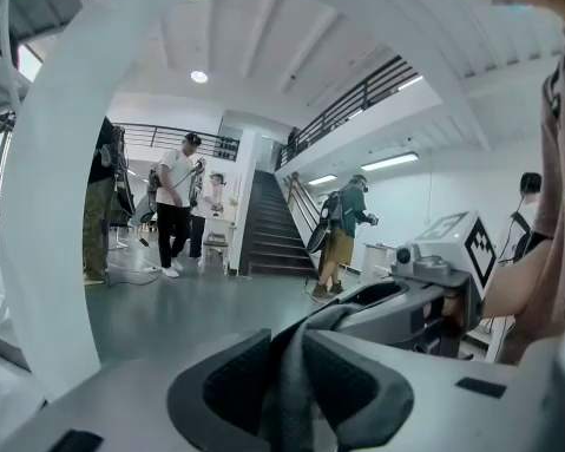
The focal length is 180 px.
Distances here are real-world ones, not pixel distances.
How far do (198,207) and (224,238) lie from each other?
0.754 meters

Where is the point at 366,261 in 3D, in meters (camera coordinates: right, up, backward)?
(1.495, -0.612, -2.943)

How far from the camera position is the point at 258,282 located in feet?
7.394

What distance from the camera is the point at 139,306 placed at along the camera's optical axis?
108.0 cm

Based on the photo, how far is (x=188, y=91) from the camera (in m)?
5.139

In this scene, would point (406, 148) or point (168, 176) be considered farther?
point (406, 148)

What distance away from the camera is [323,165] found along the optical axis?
13.833 ft

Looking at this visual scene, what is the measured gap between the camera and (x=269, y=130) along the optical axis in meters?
6.861

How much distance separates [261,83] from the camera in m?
5.958

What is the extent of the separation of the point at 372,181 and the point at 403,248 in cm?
421.4

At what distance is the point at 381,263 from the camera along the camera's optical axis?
2702mm

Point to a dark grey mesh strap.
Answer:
(300, 428)

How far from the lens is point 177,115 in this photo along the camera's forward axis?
17.024 ft

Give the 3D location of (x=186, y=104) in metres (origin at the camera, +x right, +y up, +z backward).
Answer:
(-3.302, 4.323, -5.254)

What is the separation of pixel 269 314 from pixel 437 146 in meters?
3.657

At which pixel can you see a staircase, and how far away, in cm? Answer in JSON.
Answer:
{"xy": [270, 229], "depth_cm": 360.8}

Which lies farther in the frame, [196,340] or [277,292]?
[277,292]

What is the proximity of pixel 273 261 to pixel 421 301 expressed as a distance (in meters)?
2.837

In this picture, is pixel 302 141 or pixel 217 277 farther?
pixel 302 141
